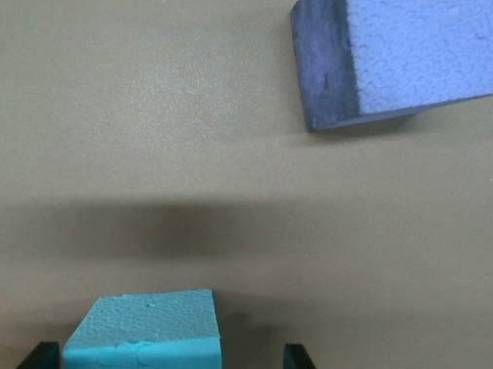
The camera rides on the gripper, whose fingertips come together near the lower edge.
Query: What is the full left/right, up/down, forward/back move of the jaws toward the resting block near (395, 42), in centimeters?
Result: I'd say 8.0cm to the right, 12.3cm up and 2.2cm back.
